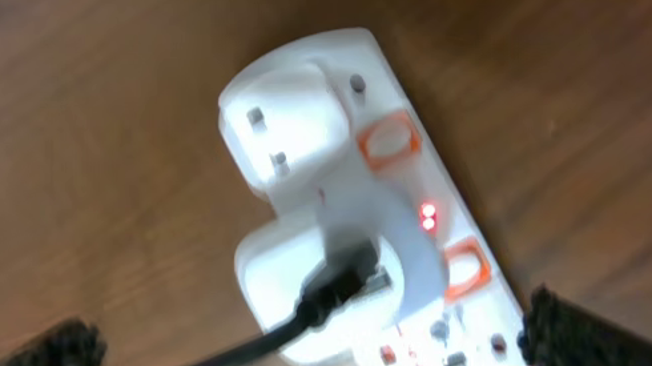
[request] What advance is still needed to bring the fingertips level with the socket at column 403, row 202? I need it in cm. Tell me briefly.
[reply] 4.9 cm.
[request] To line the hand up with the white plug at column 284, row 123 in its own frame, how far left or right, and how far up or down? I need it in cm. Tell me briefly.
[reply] Move 0.3 cm left and 2.6 cm up.
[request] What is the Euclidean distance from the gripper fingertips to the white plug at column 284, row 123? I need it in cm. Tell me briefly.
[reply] Around 8.9 cm to the white plug at column 284, row 123.
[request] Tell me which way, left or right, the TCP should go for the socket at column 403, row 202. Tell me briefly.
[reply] That's right.
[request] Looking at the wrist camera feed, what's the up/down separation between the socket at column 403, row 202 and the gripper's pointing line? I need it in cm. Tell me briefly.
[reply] Move 1.1 cm up.
